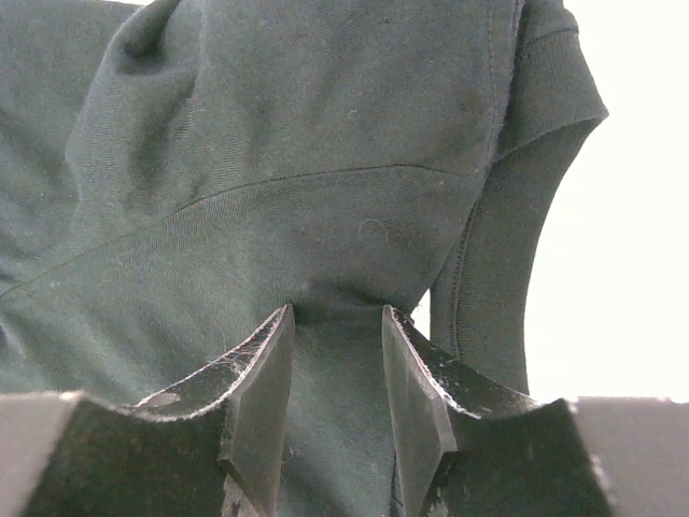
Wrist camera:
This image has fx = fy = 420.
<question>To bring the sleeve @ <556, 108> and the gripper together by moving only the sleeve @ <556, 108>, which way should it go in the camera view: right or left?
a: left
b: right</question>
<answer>a</answer>
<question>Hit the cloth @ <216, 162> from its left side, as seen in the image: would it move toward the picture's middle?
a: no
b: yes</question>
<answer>b</answer>
